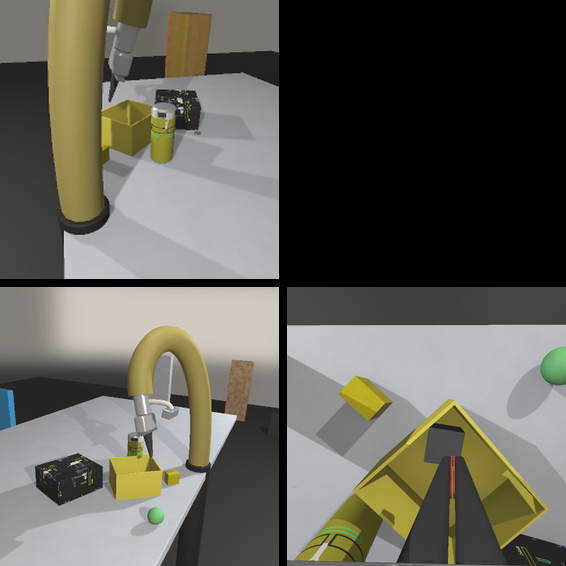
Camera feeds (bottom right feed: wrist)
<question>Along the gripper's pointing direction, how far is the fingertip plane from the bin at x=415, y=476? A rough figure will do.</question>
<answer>roughly 3in</answer>
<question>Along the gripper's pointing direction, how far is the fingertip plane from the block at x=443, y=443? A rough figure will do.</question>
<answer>roughly 3in</answer>
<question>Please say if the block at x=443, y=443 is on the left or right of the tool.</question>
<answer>left</answer>
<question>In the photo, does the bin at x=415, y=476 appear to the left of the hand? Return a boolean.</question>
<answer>true</answer>
